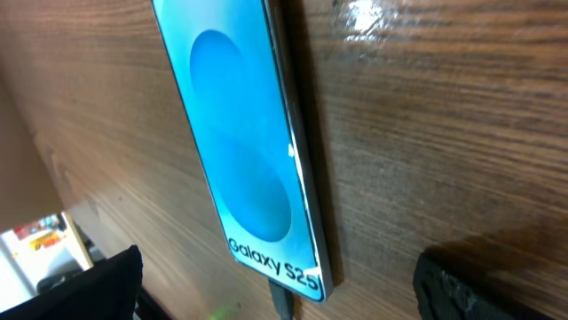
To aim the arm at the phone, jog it 0.8 inches left and 2.7 inches up.
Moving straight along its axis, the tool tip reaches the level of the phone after 1.5 inches.
